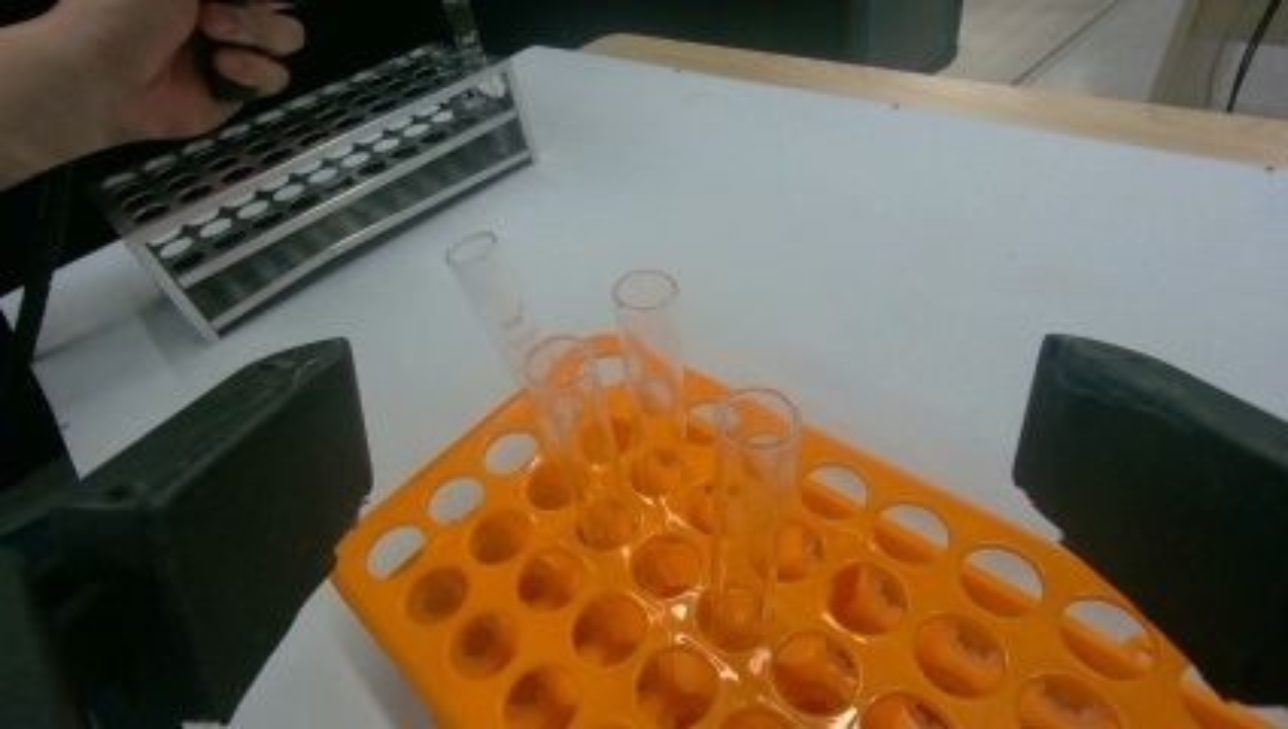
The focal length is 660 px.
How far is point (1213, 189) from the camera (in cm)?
32.4
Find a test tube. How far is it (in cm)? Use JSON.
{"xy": [757, 417], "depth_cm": 12.2}
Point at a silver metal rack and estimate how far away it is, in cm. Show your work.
Location: (280, 189)
Edge pixels: (148, 267), (505, 61)
Apparent size = sqrt((505 - 148)^2 + (267 - 61)^2) = 412 px
Physical size: about 24.0 cm
Depth = focal length * physical size / apparent size = 660 * 24.0 / 412 = 38.4 cm
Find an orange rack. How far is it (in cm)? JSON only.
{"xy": [949, 627], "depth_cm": 15.2}
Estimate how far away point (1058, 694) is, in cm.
13.8
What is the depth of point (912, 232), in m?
0.342
